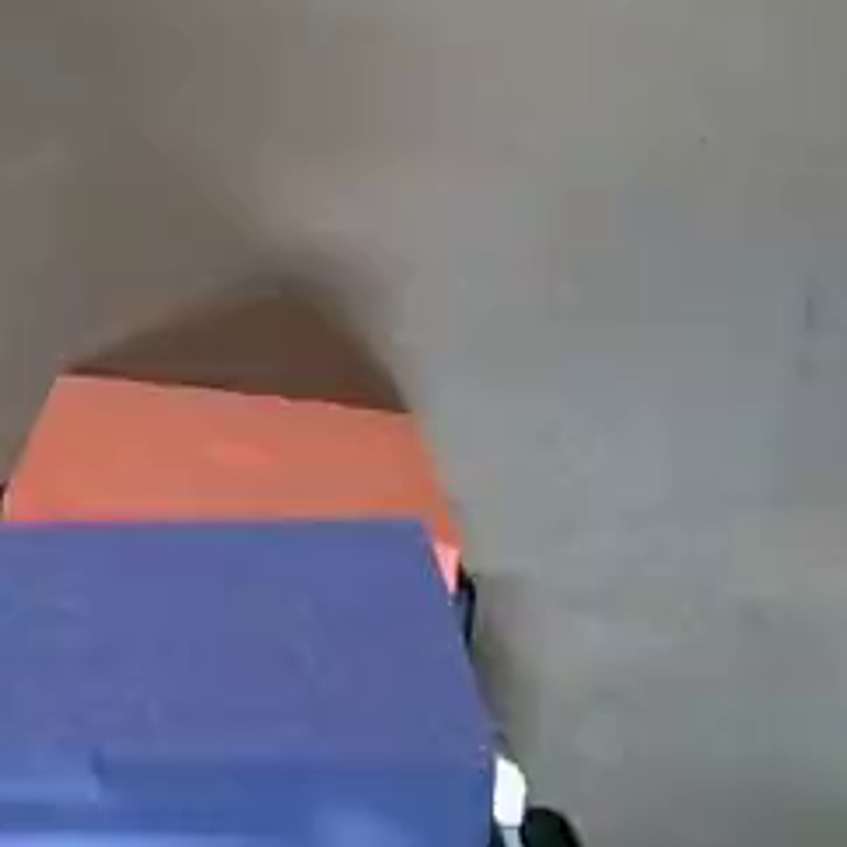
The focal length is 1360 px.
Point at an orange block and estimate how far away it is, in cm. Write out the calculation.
Pixel: (120, 449)
Edge pixels: (29, 442), (445, 500)
Span in the image = √((445 - 29)² + (500 - 442)²) = 420 px
True span ≈ 6.5 cm
Distance = focal length · true span / span in the image = 1360 · 6.5 / 420 = 21.0 cm
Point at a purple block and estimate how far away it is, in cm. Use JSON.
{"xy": [176, 771], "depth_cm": 12.1}
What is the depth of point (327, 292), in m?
0.233
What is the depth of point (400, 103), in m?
0.225
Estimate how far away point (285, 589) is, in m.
0.150
